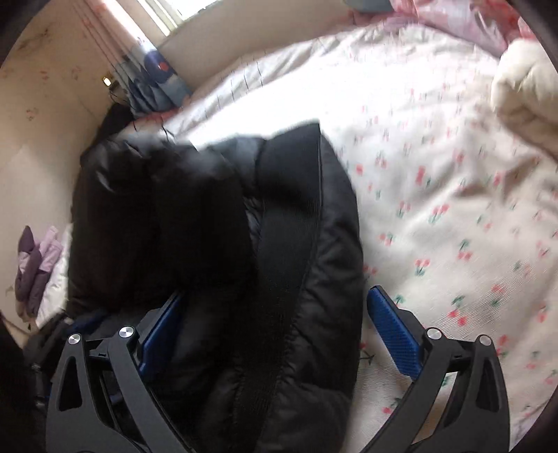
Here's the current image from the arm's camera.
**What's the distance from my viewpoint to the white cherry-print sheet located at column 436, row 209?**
15.1 cm

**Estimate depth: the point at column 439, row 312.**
11.2 cm

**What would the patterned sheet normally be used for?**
It is normally used to cover a mattress so someone can sleep on it.

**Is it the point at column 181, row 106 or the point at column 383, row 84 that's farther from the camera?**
The point at column 181, row 106

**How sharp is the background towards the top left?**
Soft and rather blurry.

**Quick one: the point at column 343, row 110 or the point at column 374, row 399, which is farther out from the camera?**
The point at column 343, row 110

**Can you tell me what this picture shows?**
A crumpled piece of black fabric lies on a white floral sheet, with the blue-tipped fingers of a gripper reaching in from the bottom.

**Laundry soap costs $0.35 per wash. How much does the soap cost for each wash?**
The soap costs $0.35 per wash.

